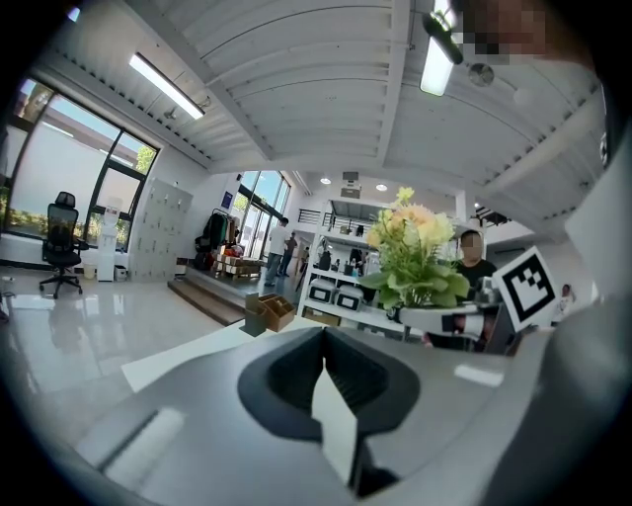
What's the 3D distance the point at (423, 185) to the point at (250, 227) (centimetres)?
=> 488.0 centimetres
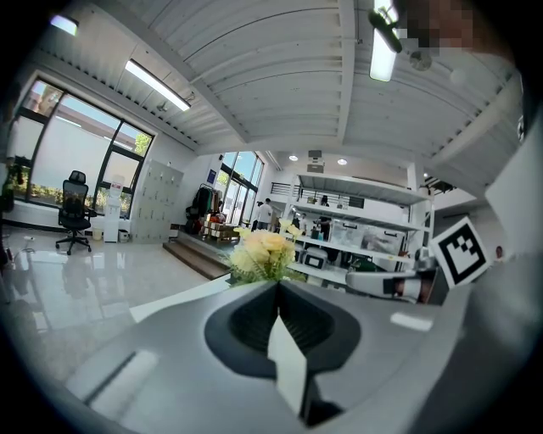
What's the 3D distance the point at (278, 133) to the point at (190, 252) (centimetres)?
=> 302.0 centimetres
